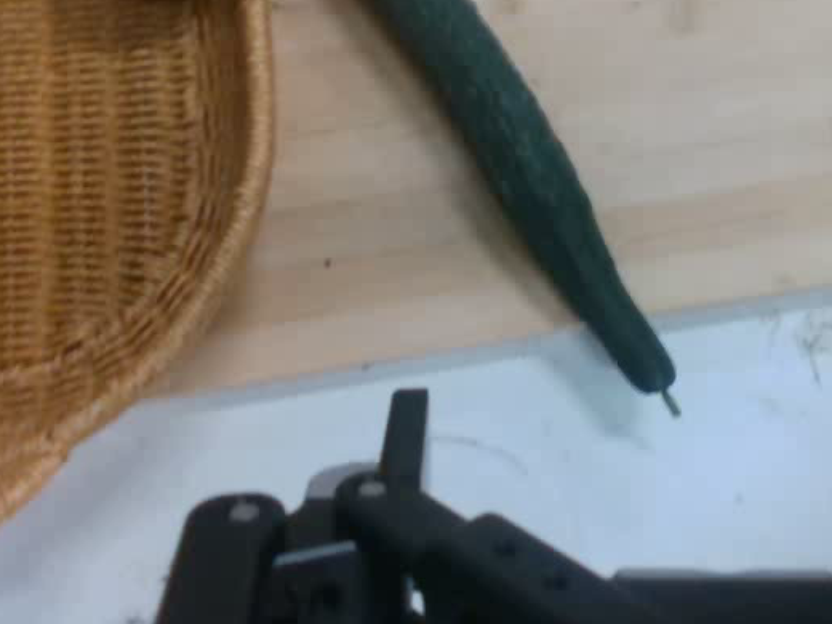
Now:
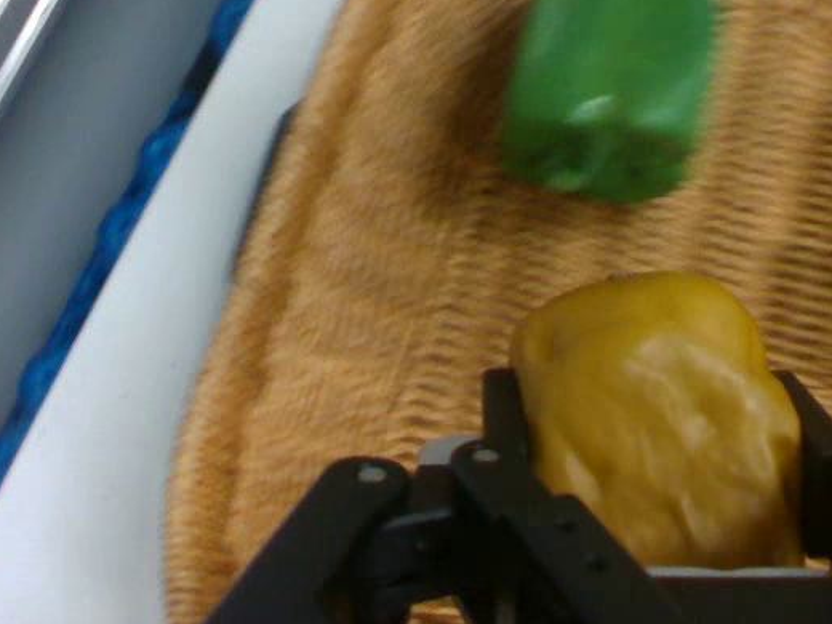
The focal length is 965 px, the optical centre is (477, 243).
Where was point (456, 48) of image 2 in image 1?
out of view
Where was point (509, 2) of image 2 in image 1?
out of view
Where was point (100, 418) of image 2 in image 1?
out of view
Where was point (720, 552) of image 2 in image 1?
out of view
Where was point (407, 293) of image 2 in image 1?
out of view
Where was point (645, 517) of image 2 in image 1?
out of view
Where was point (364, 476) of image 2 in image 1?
on the gripper
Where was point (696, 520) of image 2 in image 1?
out of view
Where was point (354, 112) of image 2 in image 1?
out of view
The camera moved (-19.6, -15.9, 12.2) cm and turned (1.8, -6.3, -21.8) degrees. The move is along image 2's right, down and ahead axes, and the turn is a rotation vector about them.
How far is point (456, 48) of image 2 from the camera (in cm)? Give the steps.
Same point in image 1: out of view, so can't triangulate
Estimated depth: about 34.3 cm
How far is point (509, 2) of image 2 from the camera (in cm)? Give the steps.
Same point in image 1: out of view, so can't triangulate
Estimated depth: about 34.6 cm
